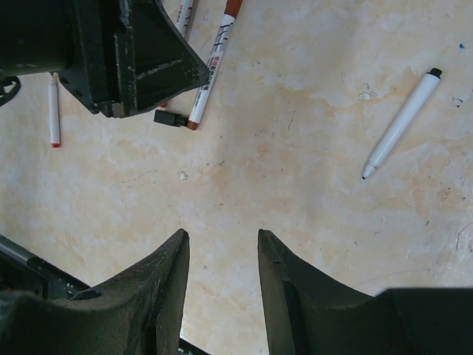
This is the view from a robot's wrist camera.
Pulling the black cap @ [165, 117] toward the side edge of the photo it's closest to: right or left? left
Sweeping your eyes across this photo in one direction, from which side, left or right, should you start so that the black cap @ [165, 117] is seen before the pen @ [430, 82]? left
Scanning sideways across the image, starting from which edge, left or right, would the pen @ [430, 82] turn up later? left
